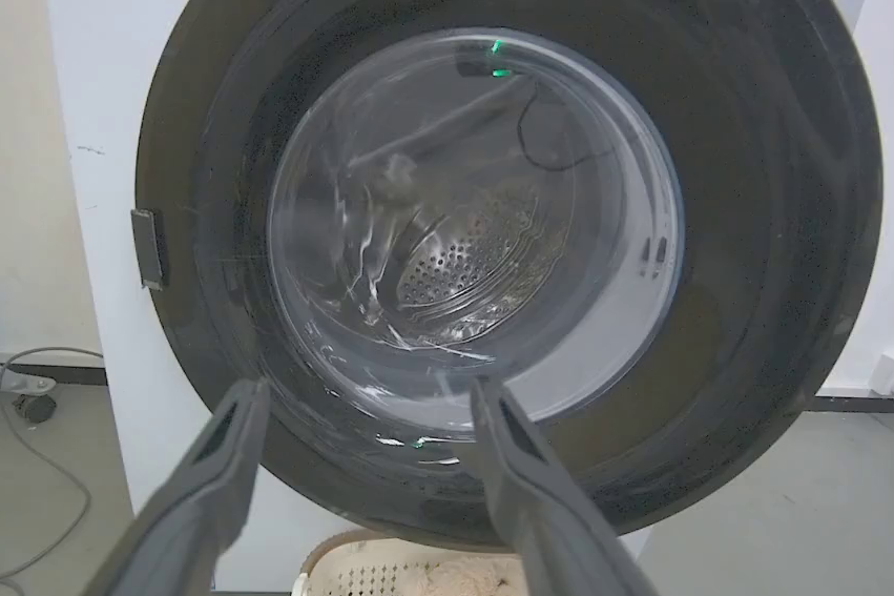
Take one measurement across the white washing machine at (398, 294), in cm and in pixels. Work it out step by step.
True size ≈ 56.4 cm
Opposite edges: (92, 294), (863, 294)
Apparent size = 863 - 92 = 771 px
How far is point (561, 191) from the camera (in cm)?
45.8
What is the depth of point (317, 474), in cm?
47.9
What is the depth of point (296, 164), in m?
0.422
